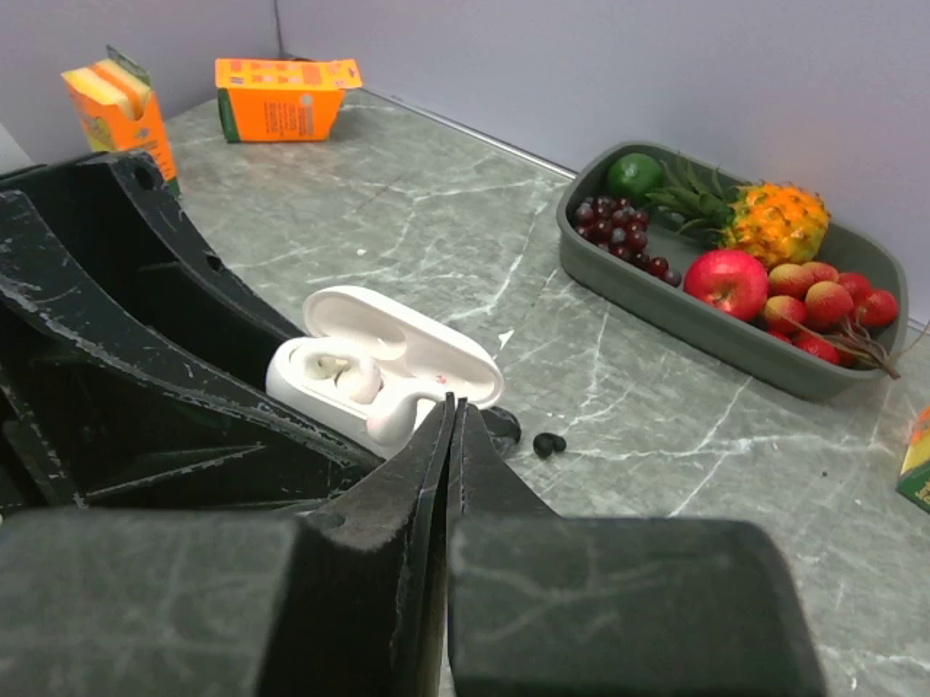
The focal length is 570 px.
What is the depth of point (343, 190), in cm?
65.1
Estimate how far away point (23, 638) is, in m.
0.03
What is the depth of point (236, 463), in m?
0.16
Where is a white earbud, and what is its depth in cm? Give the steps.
Pixel: (393, 417)
Endpoints: (372, 439), (425, 381)
Apparent span = √((425 − 372)² + (439 − 381)²) = 79 px
Real span ≈ 2.2 cm
Distance from the camera = focal length × real span / apparent span = 570 × 2.2 / 79 = 15.9 cm
